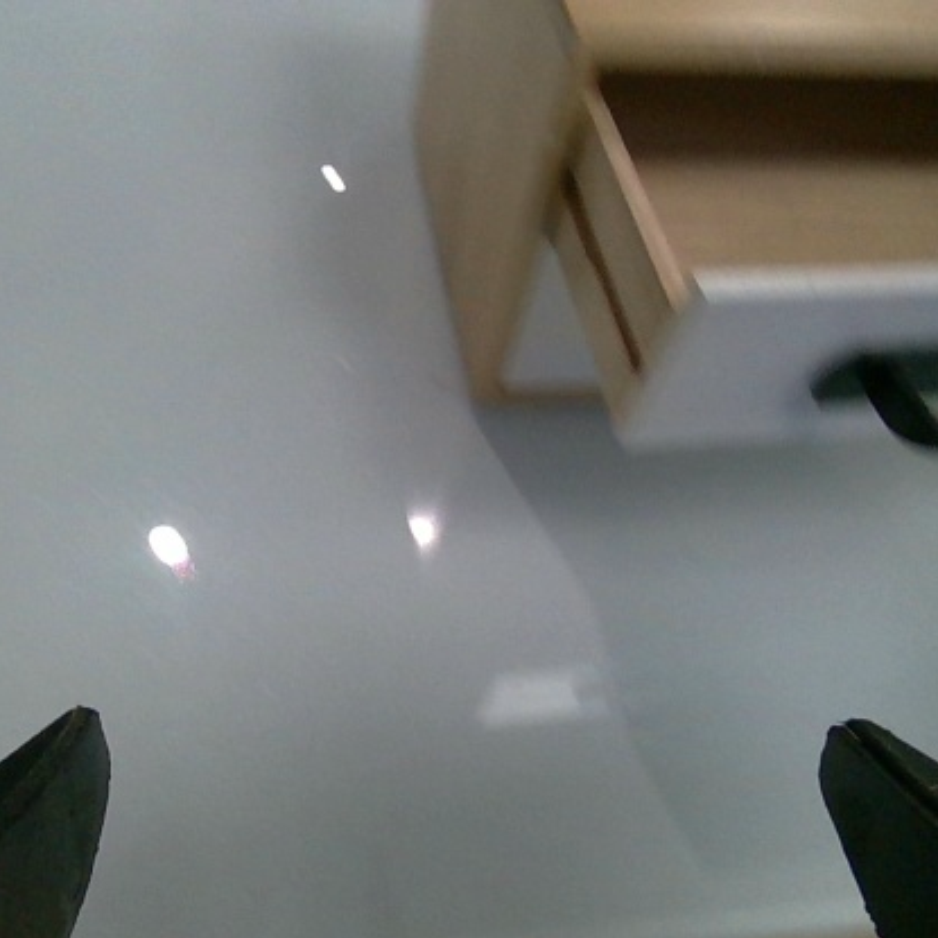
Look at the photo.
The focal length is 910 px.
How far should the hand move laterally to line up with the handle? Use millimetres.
163mm to the right.
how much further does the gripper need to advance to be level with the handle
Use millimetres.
About 210mm.
